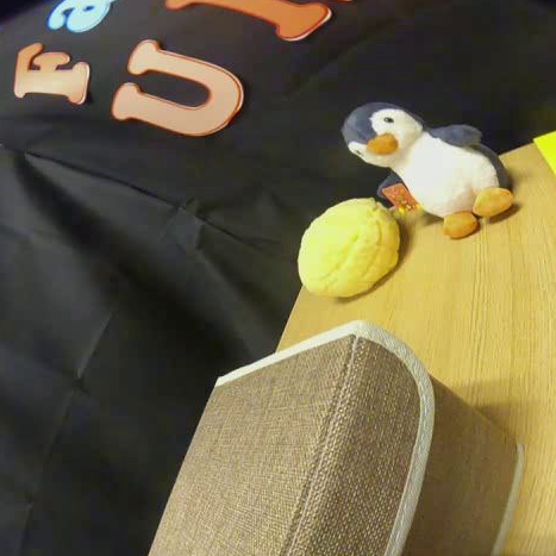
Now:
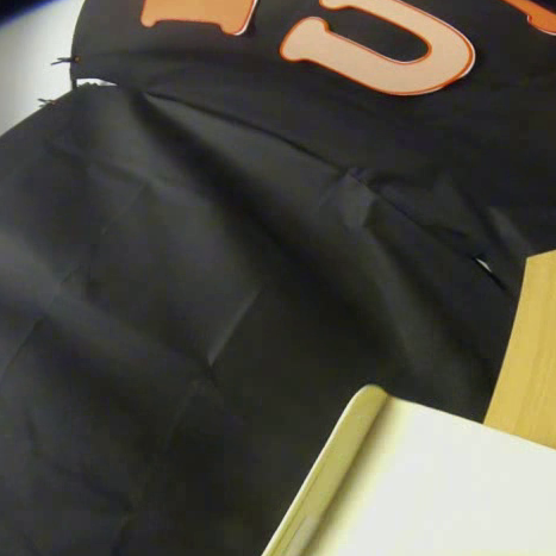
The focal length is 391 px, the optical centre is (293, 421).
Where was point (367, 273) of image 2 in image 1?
[201, 288]
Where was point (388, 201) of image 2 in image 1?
[214, 225]
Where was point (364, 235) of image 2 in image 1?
[198, 256]
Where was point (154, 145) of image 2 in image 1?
[30, 204]
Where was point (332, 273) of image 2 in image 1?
[172, 292]
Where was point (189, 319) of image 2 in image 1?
[61, 343]
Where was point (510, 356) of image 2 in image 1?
[293, 336]
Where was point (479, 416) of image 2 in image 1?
hidden
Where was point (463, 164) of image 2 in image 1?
[268, 184]
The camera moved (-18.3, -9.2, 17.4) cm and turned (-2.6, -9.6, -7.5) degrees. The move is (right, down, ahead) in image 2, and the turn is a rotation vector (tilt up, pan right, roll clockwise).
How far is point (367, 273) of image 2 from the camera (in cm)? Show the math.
In image 1: (201, 288)
Lens distortion: too large to triangulate
Estimated depth: about 77.5 cm
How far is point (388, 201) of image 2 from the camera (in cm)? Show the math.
In image 1: (214, 225)
Lens distortion: too large to triangulate
Estimated depth: about 67.5 cm
